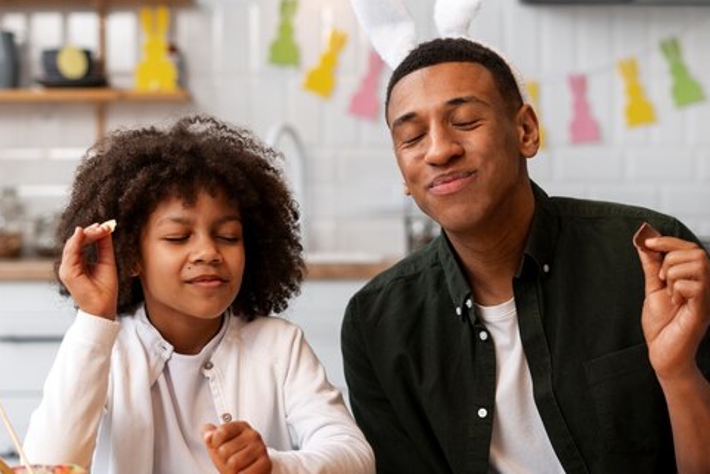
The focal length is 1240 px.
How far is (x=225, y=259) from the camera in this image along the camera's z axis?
1888mm

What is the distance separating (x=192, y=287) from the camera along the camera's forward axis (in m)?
1.86

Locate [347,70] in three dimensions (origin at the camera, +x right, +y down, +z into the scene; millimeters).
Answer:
(-25, -555, 4122)

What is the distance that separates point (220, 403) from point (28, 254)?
7.86 feet

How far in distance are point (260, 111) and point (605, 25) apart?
1.18m

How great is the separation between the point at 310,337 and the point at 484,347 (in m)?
1.54

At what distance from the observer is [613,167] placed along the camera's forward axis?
412 centimetres

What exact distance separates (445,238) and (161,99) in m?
2.19

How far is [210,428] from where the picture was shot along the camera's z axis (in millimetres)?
1403

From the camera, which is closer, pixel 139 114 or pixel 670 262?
pixel 670 262

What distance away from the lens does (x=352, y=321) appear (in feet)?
6.87

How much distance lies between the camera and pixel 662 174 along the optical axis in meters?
4.13

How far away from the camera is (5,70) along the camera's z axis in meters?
3.99

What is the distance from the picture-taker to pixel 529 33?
4110 millimetres

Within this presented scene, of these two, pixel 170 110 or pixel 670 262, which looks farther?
pixel 170 110

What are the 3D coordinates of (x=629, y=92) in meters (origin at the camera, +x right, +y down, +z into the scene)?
(0.91, -0.48, 4.12)

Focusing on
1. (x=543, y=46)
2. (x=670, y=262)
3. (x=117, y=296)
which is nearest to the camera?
(x=670, y=262)

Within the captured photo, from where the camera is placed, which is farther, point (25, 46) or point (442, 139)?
point (25, 46)

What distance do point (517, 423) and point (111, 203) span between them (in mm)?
736

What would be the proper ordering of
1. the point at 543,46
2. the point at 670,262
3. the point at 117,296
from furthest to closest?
the point at 543,46 > the point at 117,296 > the point at 670,262

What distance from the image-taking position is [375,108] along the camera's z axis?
411 centimetres

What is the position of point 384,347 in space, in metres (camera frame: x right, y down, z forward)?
(0.05, 0.18, 2.05)

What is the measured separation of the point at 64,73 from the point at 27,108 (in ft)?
0.92
